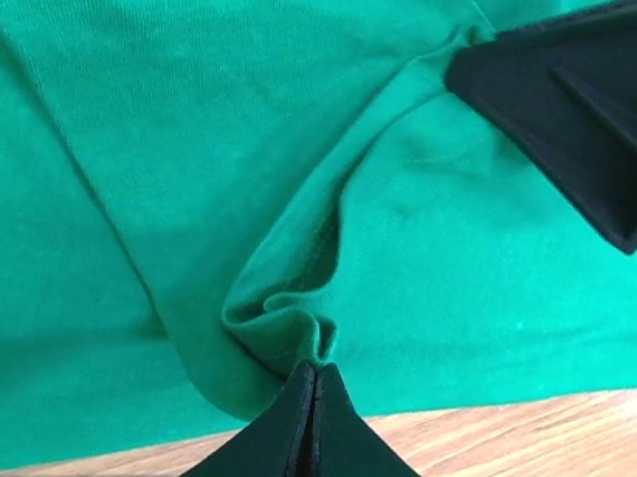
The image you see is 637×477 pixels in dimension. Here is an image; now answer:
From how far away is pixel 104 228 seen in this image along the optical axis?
6.47 inches

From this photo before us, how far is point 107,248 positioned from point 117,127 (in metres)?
0.03

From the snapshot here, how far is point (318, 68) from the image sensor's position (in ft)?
0.59

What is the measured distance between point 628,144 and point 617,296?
0.16 metres

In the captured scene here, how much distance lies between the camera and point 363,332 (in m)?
0.21

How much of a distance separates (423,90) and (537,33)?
0.127 ft

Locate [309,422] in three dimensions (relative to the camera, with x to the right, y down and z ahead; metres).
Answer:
(-0.002, 0.032, 0.103)

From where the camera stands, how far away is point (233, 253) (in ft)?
0.59

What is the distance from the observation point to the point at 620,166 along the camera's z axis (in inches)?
6.49

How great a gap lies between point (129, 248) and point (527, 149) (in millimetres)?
119

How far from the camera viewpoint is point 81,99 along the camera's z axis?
0.15m

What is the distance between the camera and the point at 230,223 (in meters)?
0.18

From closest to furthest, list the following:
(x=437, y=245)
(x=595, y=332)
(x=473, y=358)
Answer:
(x=437, y=245)
(x=473, y=358)
(x=595, y=332)

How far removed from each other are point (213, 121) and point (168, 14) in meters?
0.03

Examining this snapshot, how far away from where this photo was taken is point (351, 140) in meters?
0.19

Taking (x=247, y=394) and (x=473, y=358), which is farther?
(x=473, y=358)

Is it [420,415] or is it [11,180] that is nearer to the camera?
[11,180]

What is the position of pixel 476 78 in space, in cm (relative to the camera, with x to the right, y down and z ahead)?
(4.8, -4.9, 18.9)

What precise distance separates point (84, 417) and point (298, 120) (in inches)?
4.14

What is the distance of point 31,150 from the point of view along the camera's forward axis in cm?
15.0

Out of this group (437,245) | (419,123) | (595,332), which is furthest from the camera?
(595,332)

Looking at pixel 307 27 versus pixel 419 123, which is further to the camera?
pixel 419 123

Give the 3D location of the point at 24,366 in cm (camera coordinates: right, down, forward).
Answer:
(-7.8, 3.4, 15.9)
